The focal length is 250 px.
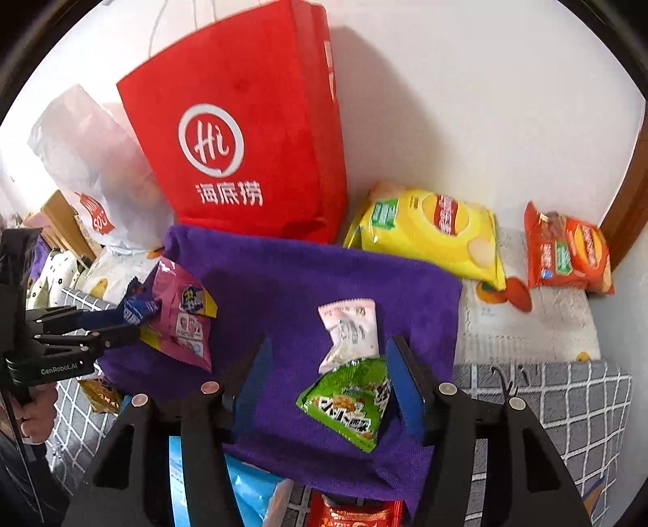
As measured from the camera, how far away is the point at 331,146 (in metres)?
0.231

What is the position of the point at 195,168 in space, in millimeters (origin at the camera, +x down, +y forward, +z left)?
(-119, 230, 149)

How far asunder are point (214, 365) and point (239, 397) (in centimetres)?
17.0

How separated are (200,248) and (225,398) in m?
0.272

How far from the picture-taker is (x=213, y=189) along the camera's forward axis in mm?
250

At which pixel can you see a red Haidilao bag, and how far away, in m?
(243, 134), 0.188 m

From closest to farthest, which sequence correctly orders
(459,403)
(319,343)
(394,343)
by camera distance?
(459,403) → (394,343) → (319,343)

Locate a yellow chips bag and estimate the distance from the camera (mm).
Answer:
(429,231), 253 mm

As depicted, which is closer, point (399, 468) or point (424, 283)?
point (399, 468)

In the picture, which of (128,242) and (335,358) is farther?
(128,242)

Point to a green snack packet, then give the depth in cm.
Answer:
[348,401], 15.2 cm

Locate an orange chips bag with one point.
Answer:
[567,251]

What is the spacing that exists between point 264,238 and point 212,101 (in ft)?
0.523

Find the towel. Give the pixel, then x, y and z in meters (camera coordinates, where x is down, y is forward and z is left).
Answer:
[284, 276], at (0.001, 0.269, 0.050)

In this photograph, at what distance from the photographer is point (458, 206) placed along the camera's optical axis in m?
0.269

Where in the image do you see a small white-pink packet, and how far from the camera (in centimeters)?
(348,328), 20.9 centimeters

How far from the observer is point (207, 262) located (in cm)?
28.8

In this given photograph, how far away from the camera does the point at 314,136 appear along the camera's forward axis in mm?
179

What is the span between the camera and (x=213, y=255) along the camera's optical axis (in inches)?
11.39

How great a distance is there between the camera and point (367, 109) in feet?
0.790

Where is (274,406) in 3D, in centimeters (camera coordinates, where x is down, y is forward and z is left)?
(11.0, 18.7, 4.7)

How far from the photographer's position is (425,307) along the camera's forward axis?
0.702 ft

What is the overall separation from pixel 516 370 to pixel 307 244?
0.248m
